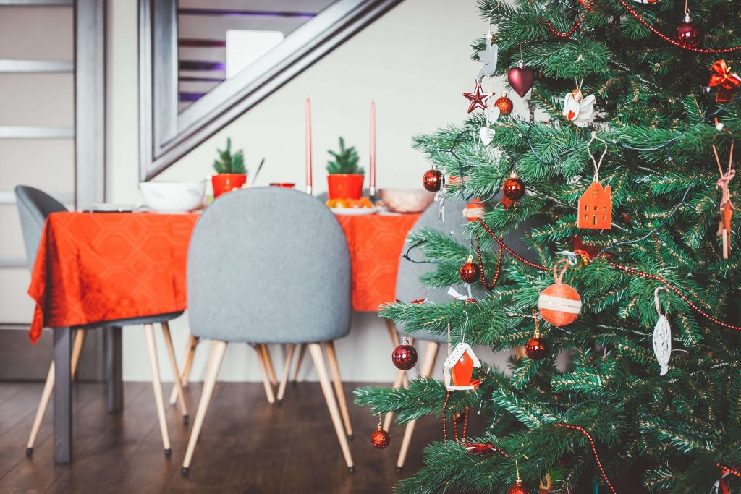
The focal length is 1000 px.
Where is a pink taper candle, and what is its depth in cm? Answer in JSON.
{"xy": [308, 147], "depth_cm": 304.0}
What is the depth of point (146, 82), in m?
3.660
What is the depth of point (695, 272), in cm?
195.6
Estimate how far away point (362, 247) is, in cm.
281.0
